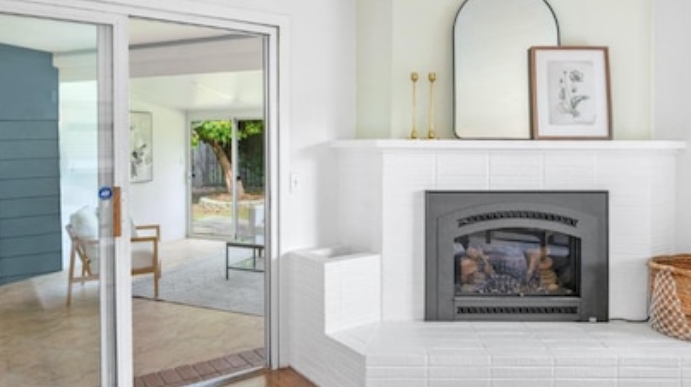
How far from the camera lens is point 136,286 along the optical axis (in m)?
5.19

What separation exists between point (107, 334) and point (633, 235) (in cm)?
276

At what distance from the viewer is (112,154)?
102 inches

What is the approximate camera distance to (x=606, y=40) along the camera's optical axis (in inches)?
122

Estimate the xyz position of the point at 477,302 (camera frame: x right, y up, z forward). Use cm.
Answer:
(71, -59, 309)

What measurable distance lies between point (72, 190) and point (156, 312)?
2080 mm

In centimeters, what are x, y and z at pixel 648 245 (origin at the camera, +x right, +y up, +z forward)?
(165, -28, 311)

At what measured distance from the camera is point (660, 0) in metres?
3.09

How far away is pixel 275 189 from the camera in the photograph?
3131 mm

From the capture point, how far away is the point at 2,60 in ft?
7.65

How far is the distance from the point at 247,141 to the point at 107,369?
4.95m

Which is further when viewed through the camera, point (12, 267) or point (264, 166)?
point (264, 166)

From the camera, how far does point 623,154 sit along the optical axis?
3055 mm

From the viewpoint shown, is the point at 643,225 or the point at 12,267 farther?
the point at 643,225

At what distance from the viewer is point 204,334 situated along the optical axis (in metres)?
3.86

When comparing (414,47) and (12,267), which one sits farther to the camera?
(414,47)

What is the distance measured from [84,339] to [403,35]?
2.23 m

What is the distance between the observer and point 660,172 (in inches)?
122

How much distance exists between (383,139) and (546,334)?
129cm

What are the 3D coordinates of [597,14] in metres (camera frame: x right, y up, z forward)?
(1.39, 0.99, 3.08)

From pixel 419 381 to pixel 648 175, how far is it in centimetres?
169
